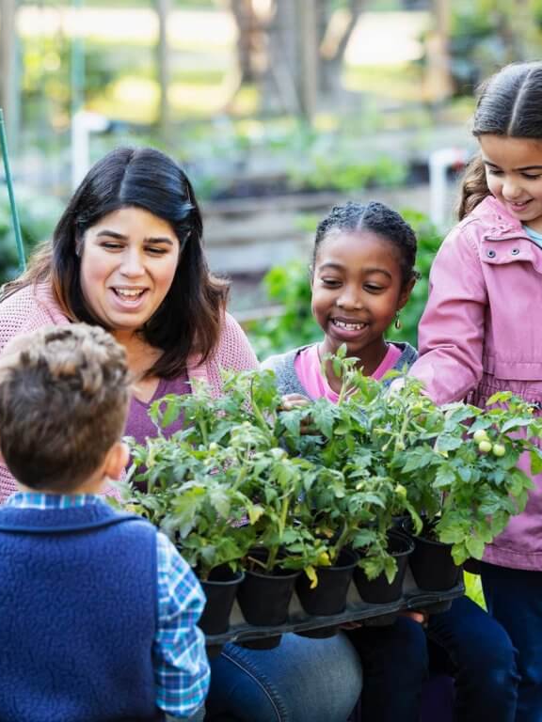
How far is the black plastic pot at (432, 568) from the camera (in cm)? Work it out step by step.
Edges: (430, 539), (430, 592)
Real span ≈ 9.9 cm
Span in the image = 592 - 539 = 53 px
Focal length ≈ 1230 px
Distance = focal length · real span / span in the image = 1230 · 9.9 / 53 = 229.8 cm
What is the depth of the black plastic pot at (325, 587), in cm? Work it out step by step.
Edges: (341, 552), (341, 613)
Real span ≈ 10.8 cm
Span in the image = 613 - 552 = 61 px
Distance = focal length · real span / span in the image = 1230 · 10.8 / 61 = 217.8 cm
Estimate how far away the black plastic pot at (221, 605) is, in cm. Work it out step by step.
Edges: (224, 566), (206, 634)
Real span ≈ 11.9 cm
Span in the image = √((224 - 206)² + (634 - 566)²) = 70 px
Distance = focal length · real span / span in the image = 1230 · 11.9 / 70 = 209.1 cm
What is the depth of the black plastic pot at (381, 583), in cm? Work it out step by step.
Edges: (392, 531), (392, 603)
Real span ≈ 13.0 cm
Span in the image = 603 - 531 = 72 px
Distance = focal length · real span / span in the image = 1230 · 13.0 / 72 = 222.1 cm
